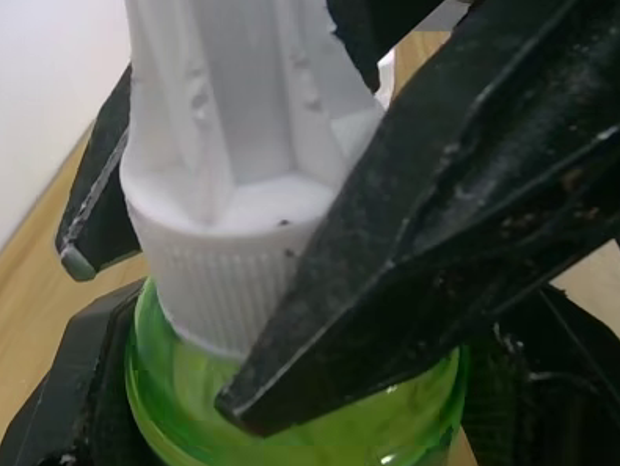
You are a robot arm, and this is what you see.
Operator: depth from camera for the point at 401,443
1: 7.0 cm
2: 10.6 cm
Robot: 1
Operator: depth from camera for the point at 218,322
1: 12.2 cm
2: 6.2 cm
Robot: 2
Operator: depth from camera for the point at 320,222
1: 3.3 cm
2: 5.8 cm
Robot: 2
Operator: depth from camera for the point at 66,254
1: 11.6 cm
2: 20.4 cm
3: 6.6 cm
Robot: 3
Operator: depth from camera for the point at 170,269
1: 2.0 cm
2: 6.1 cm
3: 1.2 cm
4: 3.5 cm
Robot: 2
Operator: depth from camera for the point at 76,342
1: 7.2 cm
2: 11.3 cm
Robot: 1
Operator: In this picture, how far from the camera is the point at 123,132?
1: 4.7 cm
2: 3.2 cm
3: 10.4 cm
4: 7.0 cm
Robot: 4
